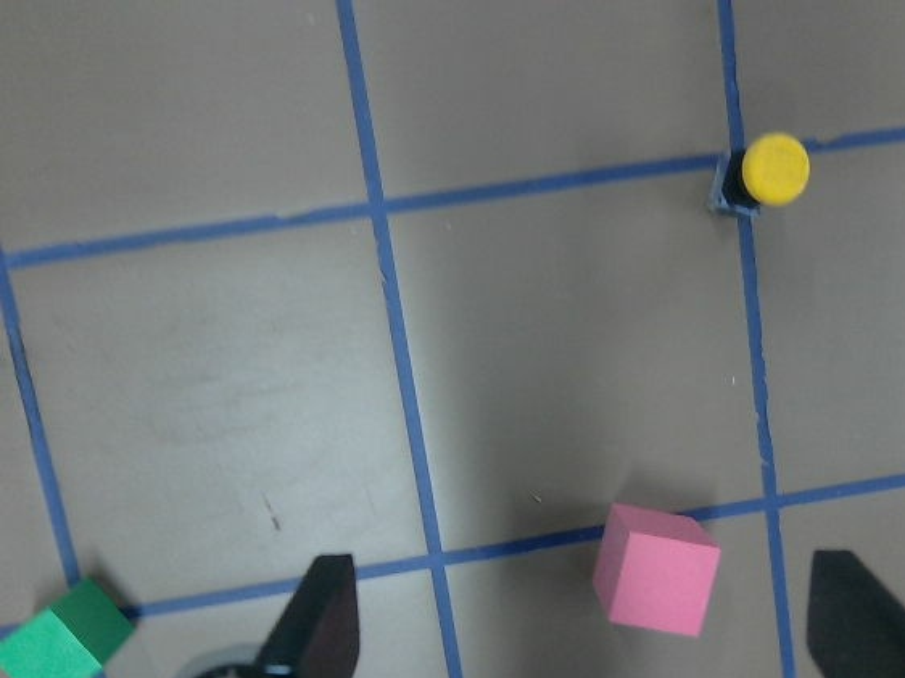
Not the length, the width: how wide is the pink cube located at (661, 559)?
About 0.079 meters

Guess how far the green cube located at (61, 648) is from the lens.
About 0.447 meters

